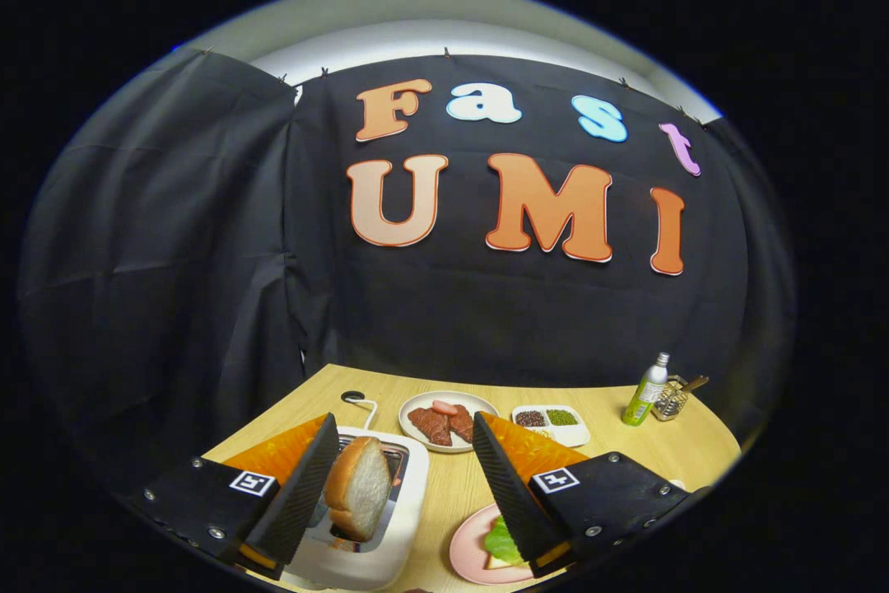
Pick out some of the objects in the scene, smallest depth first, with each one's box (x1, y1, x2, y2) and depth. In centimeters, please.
- white divided dish: [511, 405, 590, 447], 41.2 cm
- brown meat steak: [408, 408, 452, 446], 46.5 cm
- brown meat steak: [449, 404, 473, 444], 48.4 cm
- white round plate: [398, 390, 500, 453], 56.6 cm
- orange letter: [486, 153, 612, 263], 56.9 cm
- orange letter: [347, 155, 448, 247], 81.5 cm

